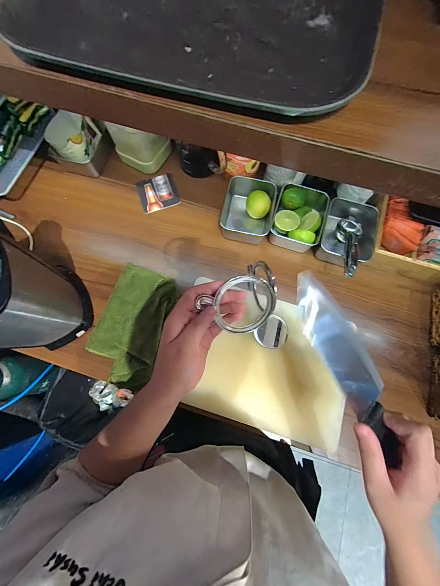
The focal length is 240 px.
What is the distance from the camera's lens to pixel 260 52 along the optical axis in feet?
0.725

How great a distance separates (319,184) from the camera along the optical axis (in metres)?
0.544

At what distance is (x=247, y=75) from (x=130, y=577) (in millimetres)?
404

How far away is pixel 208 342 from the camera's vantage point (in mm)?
281

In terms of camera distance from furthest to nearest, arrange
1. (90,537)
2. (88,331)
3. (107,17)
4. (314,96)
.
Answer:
(88,331) > (107,17) > (314,96) > (90,537)

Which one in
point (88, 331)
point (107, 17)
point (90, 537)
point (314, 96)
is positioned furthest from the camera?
point (88, 331)

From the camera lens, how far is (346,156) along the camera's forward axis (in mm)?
210

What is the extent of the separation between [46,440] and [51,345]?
61.1 cm

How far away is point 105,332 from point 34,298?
0.158 meters

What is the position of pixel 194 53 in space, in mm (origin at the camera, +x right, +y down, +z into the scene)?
(-24, -224, 223)

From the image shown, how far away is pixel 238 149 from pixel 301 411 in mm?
450

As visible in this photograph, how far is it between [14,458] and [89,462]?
2.366ft

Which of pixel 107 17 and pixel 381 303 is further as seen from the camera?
pixel 381 303

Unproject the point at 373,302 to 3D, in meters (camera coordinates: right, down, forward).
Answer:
(0.335, 0.020, 0.520)

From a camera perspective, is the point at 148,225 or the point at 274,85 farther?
the point at 148,225

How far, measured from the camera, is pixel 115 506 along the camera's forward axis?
20.1 cm

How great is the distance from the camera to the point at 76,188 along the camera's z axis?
0.583 metres

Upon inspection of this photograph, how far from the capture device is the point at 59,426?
0.814 metres

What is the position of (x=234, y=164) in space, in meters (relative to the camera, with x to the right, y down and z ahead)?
(0.031, -0.279, 0.519)

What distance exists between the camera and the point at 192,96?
213mm

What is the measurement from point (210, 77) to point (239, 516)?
40.7 cm

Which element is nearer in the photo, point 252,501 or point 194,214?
point 252,501

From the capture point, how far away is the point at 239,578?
171 mm
